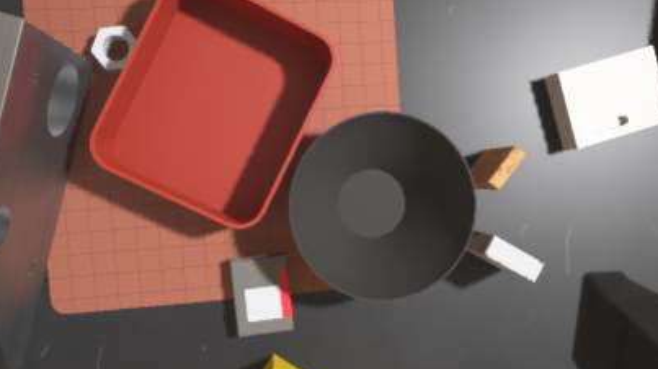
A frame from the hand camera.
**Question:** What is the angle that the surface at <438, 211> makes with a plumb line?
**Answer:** Roughly 36 deg.

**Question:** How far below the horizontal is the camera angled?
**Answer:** Roughly 85 deg.

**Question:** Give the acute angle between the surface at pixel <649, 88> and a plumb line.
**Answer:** Roughly 90 deg.

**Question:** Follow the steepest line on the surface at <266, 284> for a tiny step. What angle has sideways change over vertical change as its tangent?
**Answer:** Roughly 90 deg.

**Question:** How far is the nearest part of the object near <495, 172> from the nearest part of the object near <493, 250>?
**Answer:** Roughly 2.8 centimetres.

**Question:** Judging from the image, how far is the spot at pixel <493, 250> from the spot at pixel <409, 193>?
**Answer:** Roughly 7.1 centimetres.

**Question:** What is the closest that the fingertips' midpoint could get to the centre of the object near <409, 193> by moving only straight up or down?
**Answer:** Roughly 6.4 centimetres.

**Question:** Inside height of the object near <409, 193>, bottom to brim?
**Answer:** Roughly 4.8 centimetres.

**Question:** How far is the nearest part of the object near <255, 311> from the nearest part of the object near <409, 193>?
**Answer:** Roughly 3.0 centimetres.

